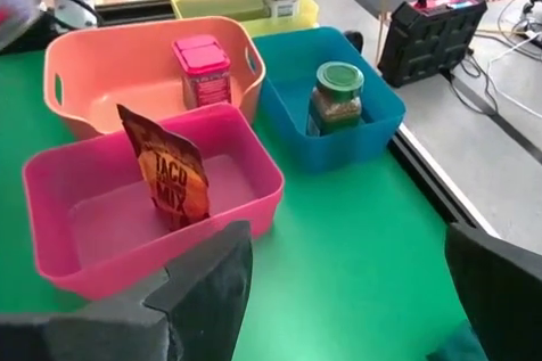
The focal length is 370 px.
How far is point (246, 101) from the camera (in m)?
0.390
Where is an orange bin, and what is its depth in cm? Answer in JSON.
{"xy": [112, 66], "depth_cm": 43.8}
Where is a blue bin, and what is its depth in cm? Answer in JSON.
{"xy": [296, 50], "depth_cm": 49.7}
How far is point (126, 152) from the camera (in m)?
0.346
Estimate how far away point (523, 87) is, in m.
2.106
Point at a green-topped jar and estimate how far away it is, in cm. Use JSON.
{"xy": [334, 109], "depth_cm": 35.6}
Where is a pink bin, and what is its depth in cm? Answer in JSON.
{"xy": [104, 240], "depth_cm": 33.1}
